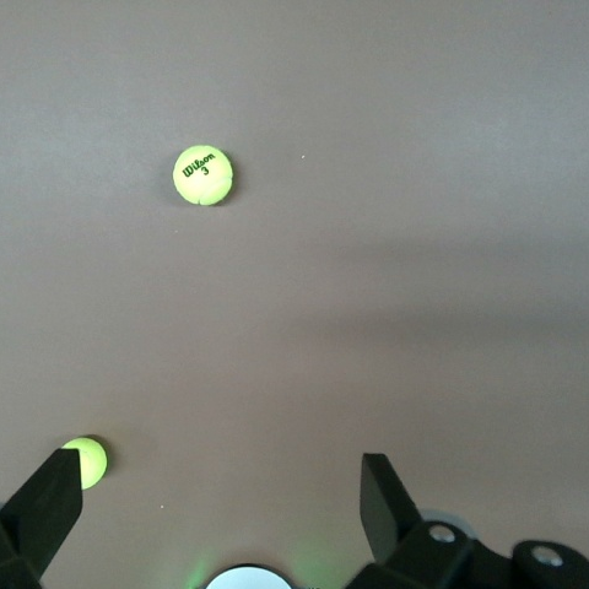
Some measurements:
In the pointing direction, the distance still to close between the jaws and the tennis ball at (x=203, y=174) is 15.1 inches.
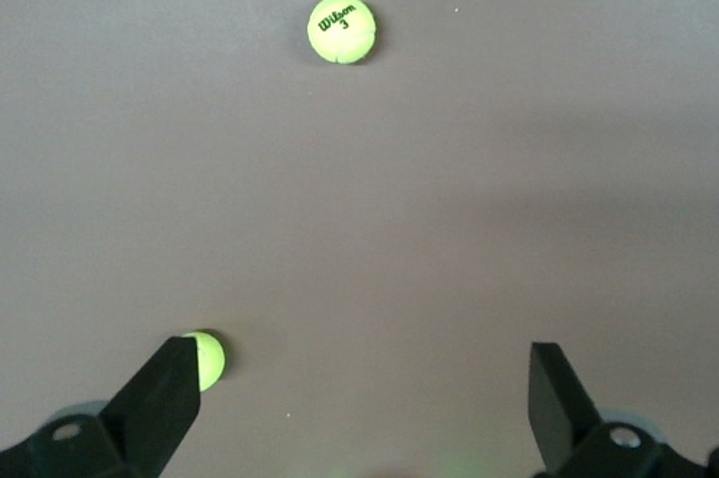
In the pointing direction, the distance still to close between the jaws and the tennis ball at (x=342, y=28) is 15.8 inches.
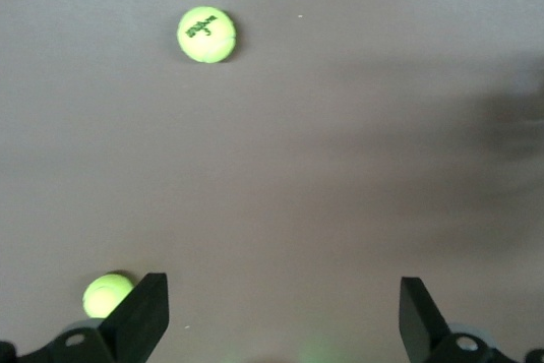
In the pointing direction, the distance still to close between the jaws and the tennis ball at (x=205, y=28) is 12.5 inches.
